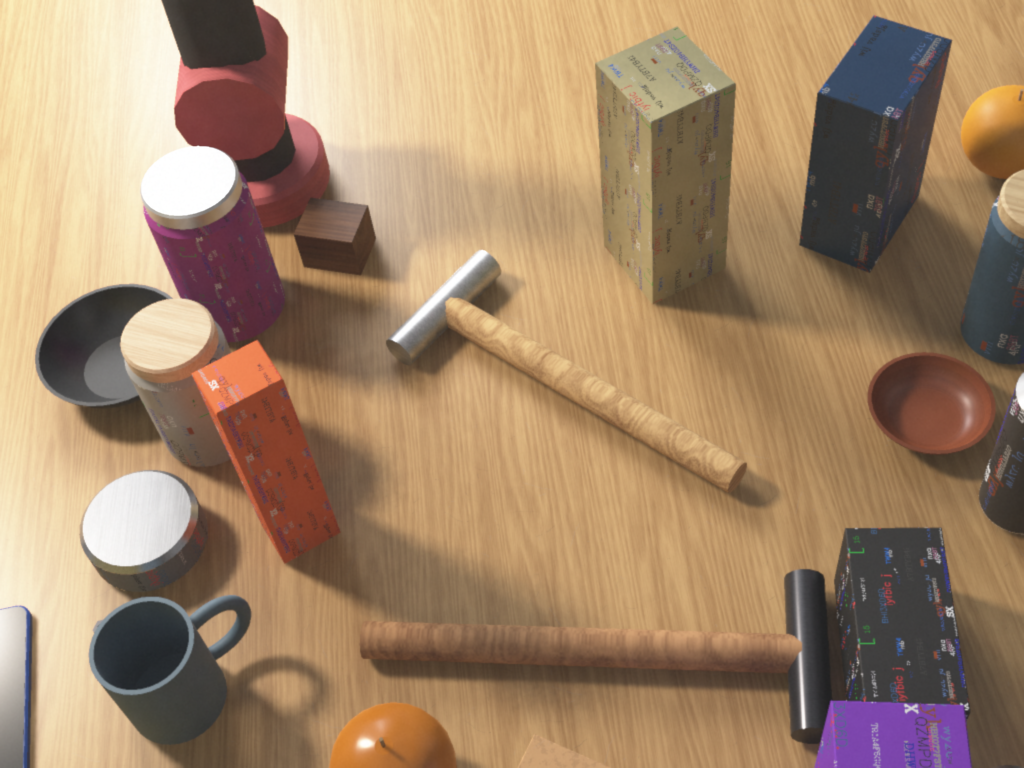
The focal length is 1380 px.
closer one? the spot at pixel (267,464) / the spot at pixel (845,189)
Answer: spot at pixel (267,464)
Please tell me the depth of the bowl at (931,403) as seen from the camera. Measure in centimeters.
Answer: 100.7
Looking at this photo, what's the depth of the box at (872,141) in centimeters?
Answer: 98.5
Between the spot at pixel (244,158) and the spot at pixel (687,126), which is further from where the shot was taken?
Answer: spot at pixel (244,158)
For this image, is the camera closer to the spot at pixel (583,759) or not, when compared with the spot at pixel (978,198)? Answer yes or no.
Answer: yes
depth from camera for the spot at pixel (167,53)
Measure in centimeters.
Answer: 132.3
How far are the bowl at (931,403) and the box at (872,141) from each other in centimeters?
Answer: 19.5
